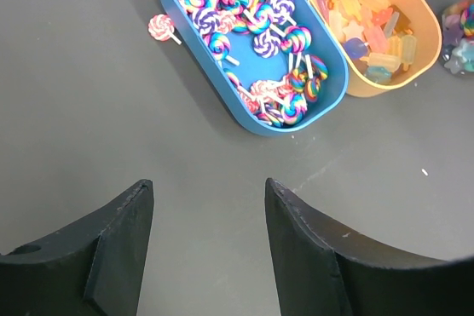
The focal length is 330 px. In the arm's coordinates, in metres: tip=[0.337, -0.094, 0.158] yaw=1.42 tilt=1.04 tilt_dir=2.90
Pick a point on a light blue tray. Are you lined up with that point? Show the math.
Light blue tray: at (255, 67)
Where the gripper would land if it went straight down: (184, 193)
Offset right in the picture ≈ 0.063 m
Offset up in the picture ≈ 0.116 m
Picture right, in the arm's axes = (cos(yaw), sin(yaw)) = (cos(1.42), sin(1.42)) = (0.150, 0.989)
Picture up, in the arm's axes = (-sin(yaw), cos(yaw)) = (-0.989, 0.150)
Move = offset right * picture right + offset up * picture up = 0.063 * (0.150, 0.989) + 0.116 * (-0.989, 0.150) = (-0.105, 0.080) m
New position = tip + move = (0.337, -0.094) + (-0.105, 0.080) = (0.232, -0.014) m
Length of the move = sqrt((-0.105)^2 + 0.080^2) = 0.132 m
Lined up (within 0.02 m)? 0.132 >= 0.02, so no
